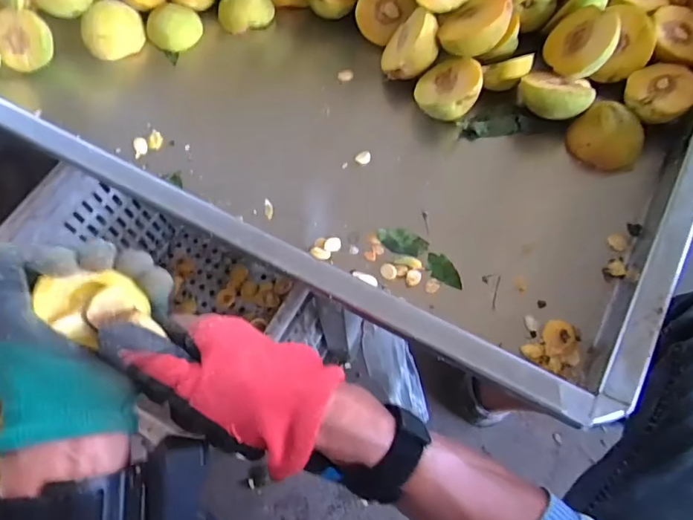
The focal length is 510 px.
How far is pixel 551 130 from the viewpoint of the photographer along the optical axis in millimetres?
472

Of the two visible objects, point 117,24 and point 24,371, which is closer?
point 24,371

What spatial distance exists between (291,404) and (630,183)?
1.134 ft

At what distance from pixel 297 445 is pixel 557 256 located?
0.270 metres

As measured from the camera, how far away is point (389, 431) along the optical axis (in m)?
0.303

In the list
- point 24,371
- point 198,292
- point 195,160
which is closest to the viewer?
point 24,371

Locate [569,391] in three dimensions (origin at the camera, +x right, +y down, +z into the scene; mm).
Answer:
(140, 83, 320)

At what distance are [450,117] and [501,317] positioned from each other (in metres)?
0.185

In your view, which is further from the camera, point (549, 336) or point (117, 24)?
point (117, 24)

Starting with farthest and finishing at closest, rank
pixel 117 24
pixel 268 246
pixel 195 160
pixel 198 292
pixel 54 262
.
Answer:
1. pixel 198 292
2. pixel 117 24
3. pixel 195 160
4. pixel 268 246
5. pixel 54 262

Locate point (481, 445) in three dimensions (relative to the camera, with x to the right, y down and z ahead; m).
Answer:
(0.192, 0.265, 0.726)

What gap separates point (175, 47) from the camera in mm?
529

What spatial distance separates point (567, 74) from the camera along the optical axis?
457 mm

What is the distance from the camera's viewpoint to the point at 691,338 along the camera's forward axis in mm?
346

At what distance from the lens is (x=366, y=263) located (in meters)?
0.419

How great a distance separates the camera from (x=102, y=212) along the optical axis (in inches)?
27.90

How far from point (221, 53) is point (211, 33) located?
26 millimetres

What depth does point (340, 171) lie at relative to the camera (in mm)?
456

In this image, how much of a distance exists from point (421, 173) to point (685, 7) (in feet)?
1.004

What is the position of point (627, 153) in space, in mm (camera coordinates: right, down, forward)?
(240, -91, 434)

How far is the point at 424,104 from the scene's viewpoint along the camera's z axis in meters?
0.461

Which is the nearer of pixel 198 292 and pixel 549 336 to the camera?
pixel 549 336

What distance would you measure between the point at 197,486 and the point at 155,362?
50.1 centimetres
